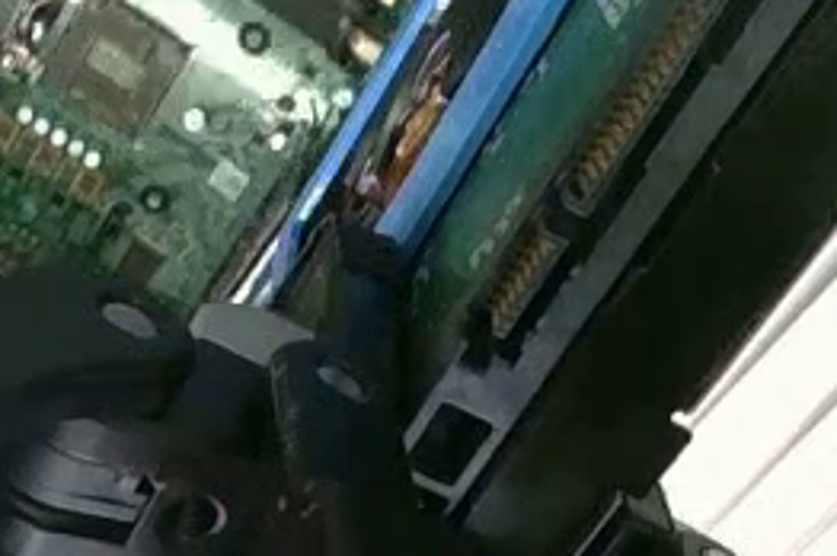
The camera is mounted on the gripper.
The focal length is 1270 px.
The square chip at 116,62 has a depth from the camera of 46.6 centimeters.
The span of the square chip at 116,62 from edge to edge is 4.2 centimeters.
